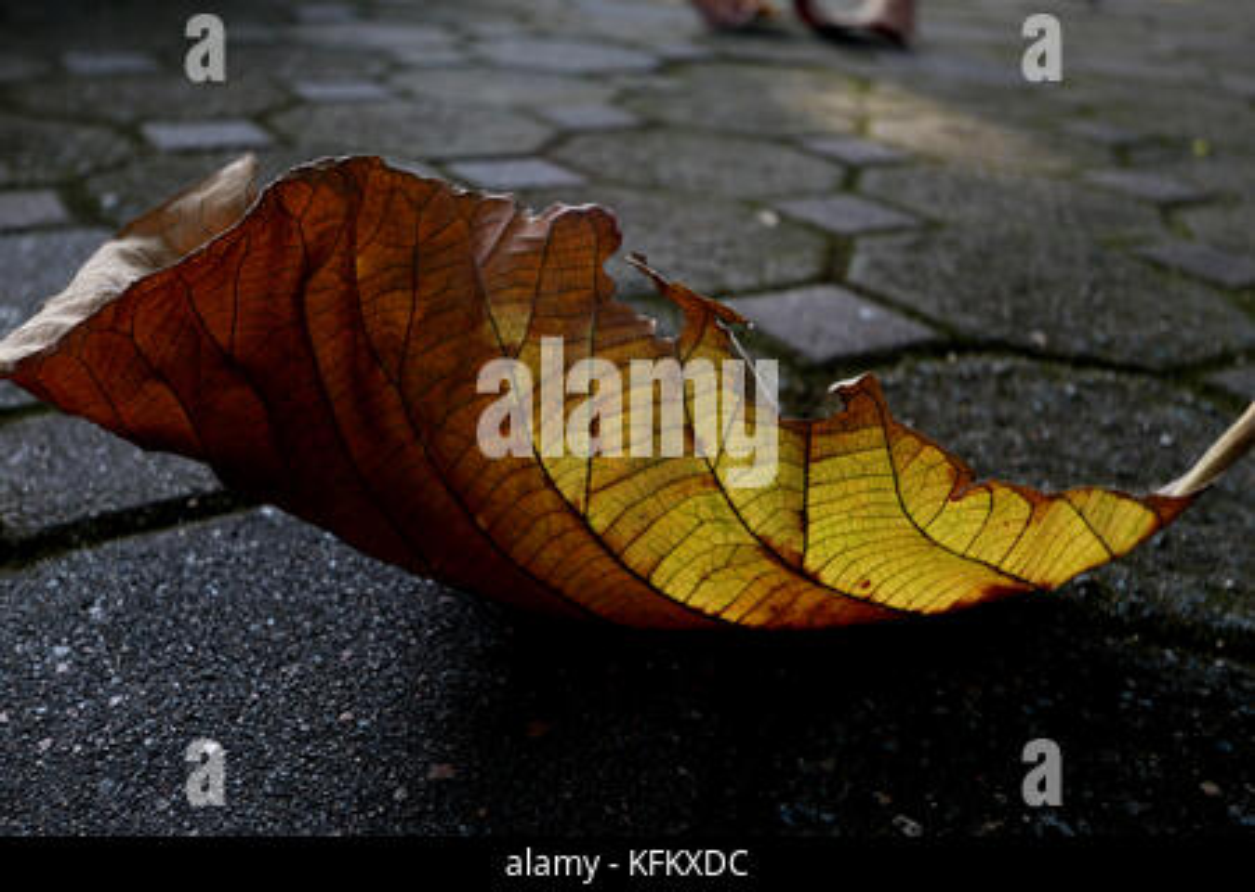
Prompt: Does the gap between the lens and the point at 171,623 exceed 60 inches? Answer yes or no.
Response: no

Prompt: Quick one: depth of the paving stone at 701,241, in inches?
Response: around 41.8 inches

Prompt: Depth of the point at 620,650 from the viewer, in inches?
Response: around 26.4 inches

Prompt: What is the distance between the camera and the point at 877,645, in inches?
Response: around 26.7 inches

